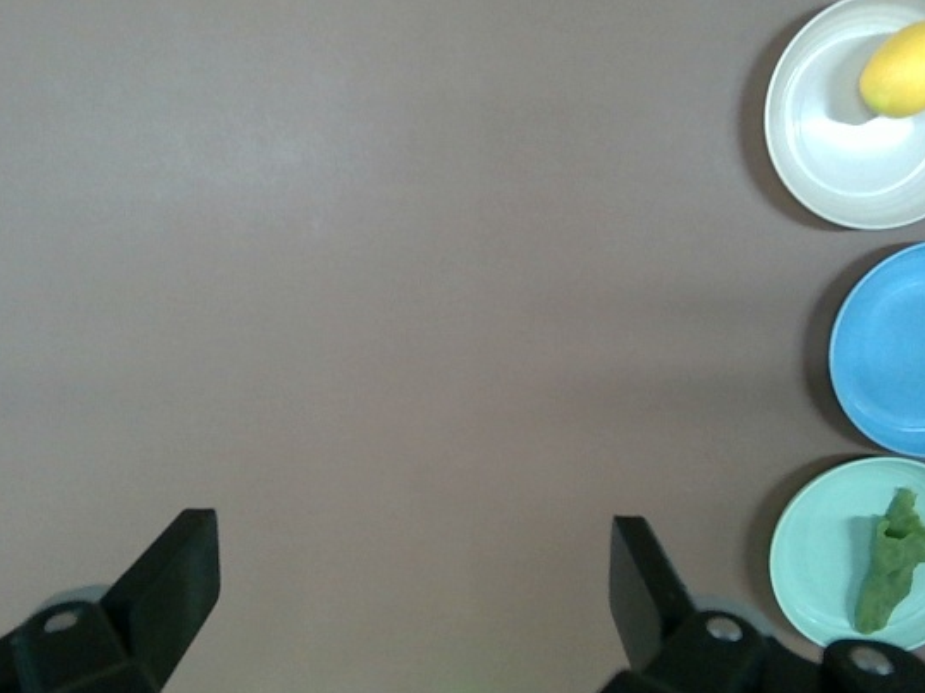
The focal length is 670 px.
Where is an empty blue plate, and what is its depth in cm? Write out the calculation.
Pixel: (920, 346)
Edges: (915, 245), (915, 456)
Apparent size = 456 − 245 = 211 px
True size ≈ 19.3 cm
Depth = focal length × true size / apparent size = 670 × 19.3 / 211 = 61.3 cm
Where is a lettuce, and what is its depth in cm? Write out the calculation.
Pixel: (894, 566)
Edges: (871, 557), (917, 568)
Apparent size = √((917 − 871)² + (568 − 557)²) = 47 px
True size ≈ 4.2 cm
Depth = focal length × true size / apparent size = 670 × 4.2 / 47 = 59.9 cm
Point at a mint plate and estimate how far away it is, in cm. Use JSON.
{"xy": [812, 556], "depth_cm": 62.5}
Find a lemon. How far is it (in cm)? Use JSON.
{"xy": [910, 66], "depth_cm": 51.6}
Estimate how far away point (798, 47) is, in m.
0.558
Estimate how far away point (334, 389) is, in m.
0.621
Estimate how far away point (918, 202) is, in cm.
57.8
